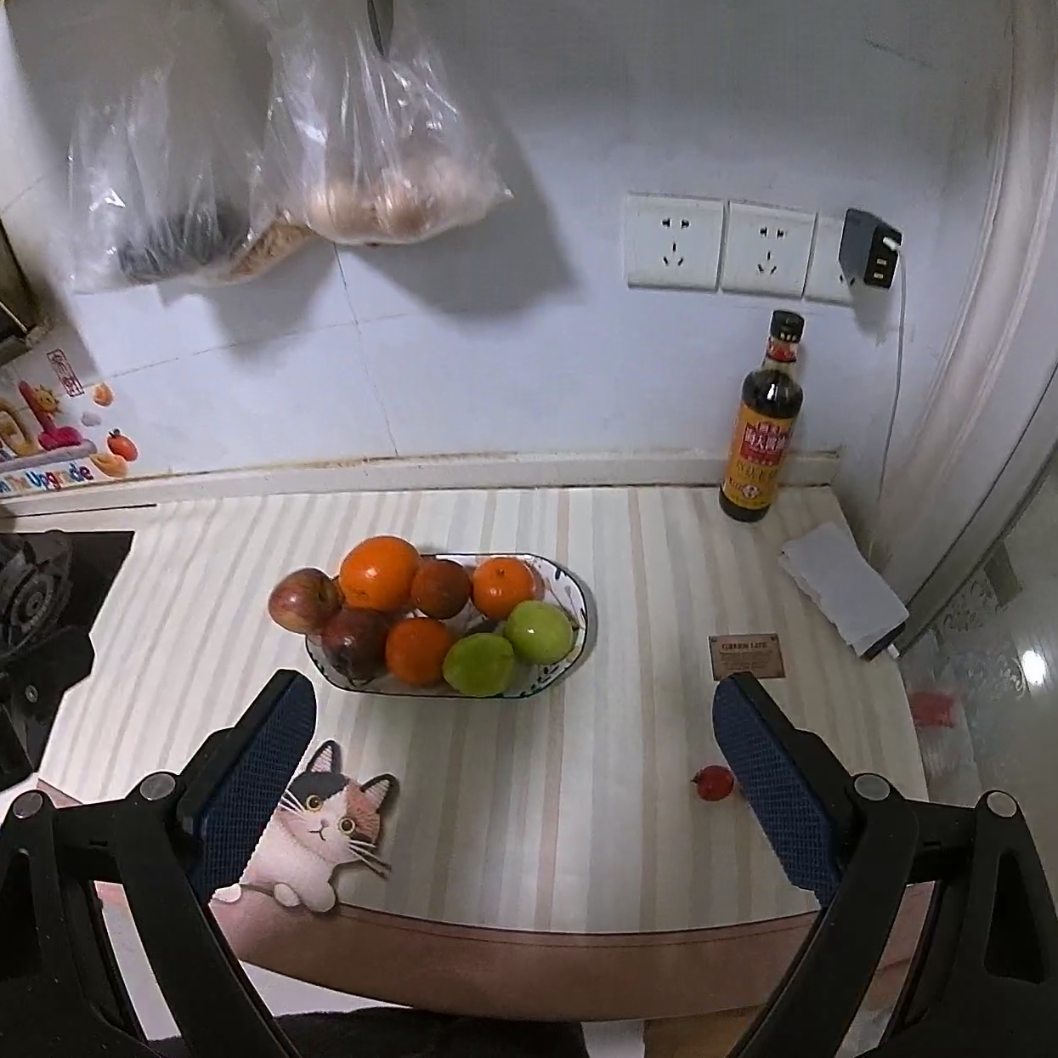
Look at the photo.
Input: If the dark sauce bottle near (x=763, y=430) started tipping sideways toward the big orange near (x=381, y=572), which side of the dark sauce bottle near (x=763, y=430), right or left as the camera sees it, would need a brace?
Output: left
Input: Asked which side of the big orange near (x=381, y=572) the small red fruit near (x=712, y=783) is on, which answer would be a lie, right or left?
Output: left
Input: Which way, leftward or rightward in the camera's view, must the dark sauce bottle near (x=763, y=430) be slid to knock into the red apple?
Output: leftward
